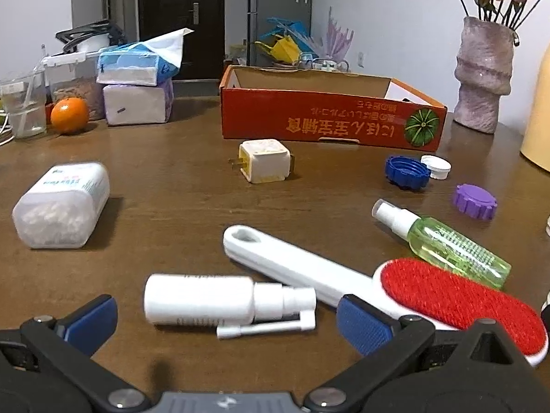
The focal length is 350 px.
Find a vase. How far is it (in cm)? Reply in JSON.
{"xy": [487, 44], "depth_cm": 48.0}
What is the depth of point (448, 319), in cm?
15.7
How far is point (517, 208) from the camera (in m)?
0.31
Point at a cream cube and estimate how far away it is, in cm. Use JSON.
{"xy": [264, 159], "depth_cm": 33.9}
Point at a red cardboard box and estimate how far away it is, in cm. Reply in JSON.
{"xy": [264, 103], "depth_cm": 43.0}
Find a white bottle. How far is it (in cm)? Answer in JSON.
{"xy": [228, 303], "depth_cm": 18.3}
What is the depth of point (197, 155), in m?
0.42
